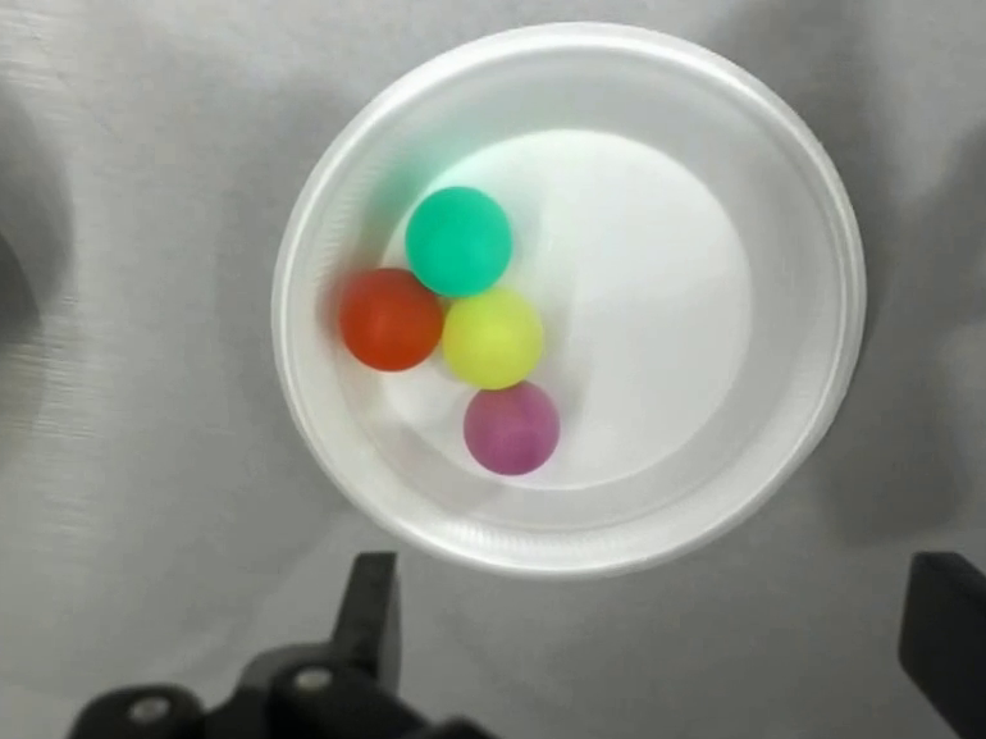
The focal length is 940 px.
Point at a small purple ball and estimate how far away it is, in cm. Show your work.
Position in the image: (512, 425)
Edges: (465, 440), (558, 422)
Span in pixels = √((558 − 465)² + (440 − 422)²) = 95 px
Real span ≈ 3.7 cm
Distance = focal length × real span ÷ span in pixels = 940 × 3.7 ÷ 95 = 36.6 cm
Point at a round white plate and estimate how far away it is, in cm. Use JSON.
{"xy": [667, 287], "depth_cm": 36.9}
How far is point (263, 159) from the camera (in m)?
0.348
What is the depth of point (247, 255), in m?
0.366
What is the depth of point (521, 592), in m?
0.449
